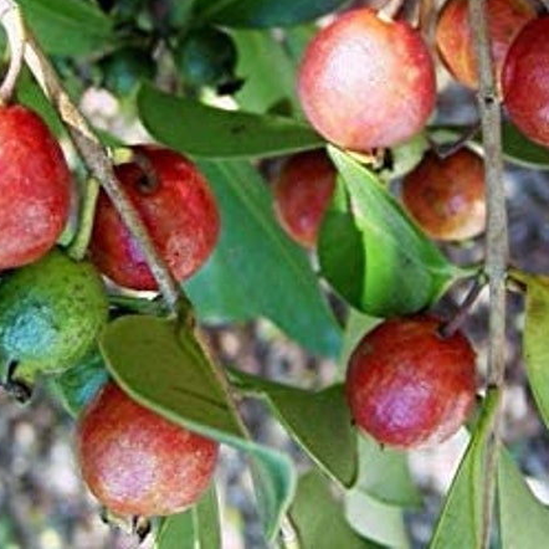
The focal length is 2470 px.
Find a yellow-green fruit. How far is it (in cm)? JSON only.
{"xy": [42, 318], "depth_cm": 41.4}
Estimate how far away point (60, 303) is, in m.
0.41
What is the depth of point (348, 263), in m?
0.52
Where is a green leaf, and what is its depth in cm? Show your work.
Pixel: (191, 398)
Endpoints: (117, 321), (288, 502)
Size in the image = √((288 − 117)² + (502 − 321)²) = 249 px
True size ≈ 4.0 cm
Depth = focal length × true size ÷ size in the image = 2470 × 4.0 ÷ 249 = 39.7 cm
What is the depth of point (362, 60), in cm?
46.7
